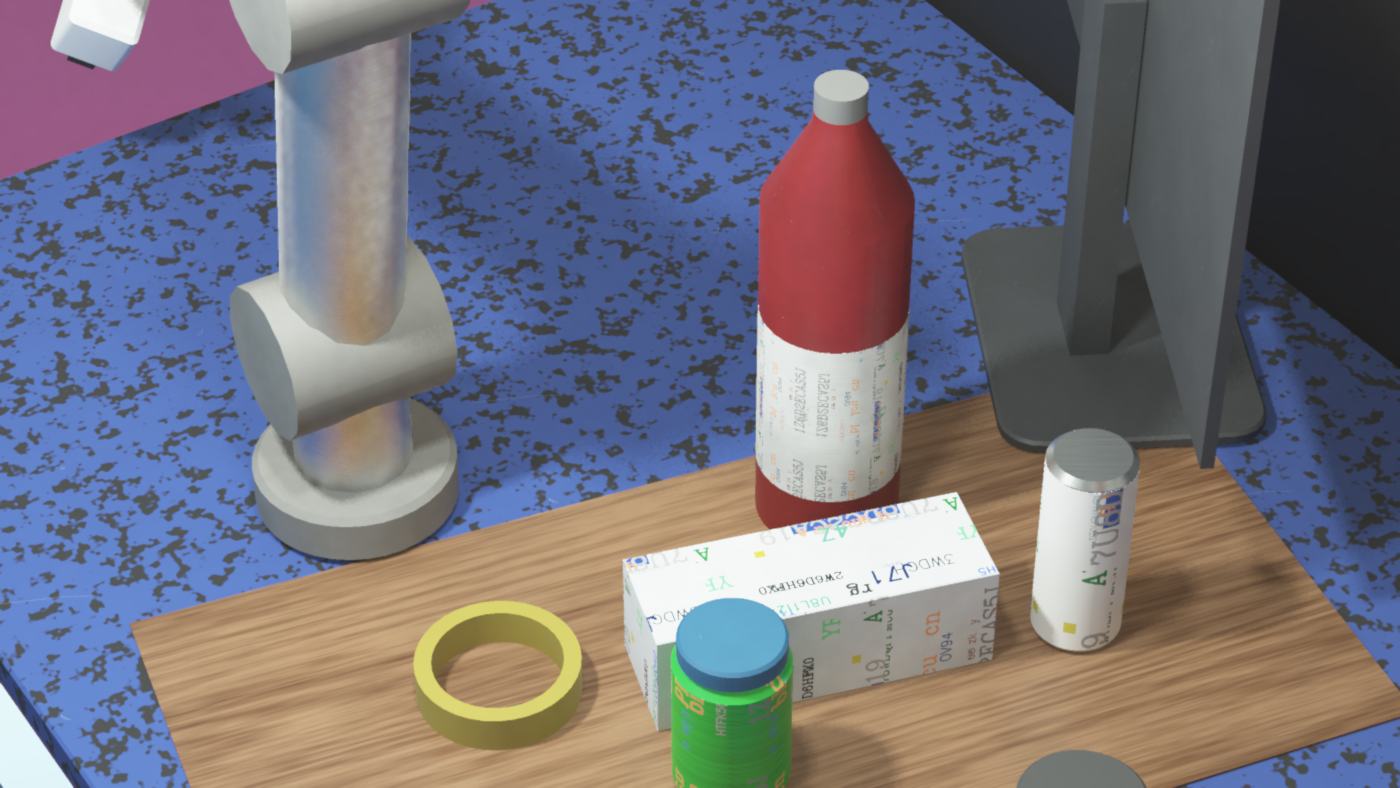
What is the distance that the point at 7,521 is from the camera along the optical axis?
77.10 inches

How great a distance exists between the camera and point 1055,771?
162.5 centimetres

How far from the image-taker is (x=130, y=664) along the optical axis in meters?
1.866

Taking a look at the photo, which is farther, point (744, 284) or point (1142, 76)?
point (744, 284)

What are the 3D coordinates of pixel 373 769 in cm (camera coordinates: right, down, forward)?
(-18.3, 21.1, 180.1)

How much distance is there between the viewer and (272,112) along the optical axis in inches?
89.74

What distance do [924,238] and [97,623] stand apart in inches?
24.64

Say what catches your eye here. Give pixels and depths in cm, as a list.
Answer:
- jar (731, 697): 171.3 cm

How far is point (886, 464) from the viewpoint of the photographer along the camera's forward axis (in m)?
1.911

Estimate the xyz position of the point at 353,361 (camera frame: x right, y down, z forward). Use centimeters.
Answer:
(-19.9, -1.9, 184.6)

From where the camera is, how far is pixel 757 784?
175.8 cm

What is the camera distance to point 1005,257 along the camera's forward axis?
2.135m

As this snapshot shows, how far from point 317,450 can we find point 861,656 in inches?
13.71

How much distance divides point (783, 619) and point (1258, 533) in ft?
1.092

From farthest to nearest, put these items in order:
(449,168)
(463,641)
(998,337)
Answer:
(449,168), (998,337), (463,641)

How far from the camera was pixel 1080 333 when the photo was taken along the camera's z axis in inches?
80.57

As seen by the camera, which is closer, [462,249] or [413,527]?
[413,527]

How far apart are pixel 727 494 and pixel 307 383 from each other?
28.6 centimetres
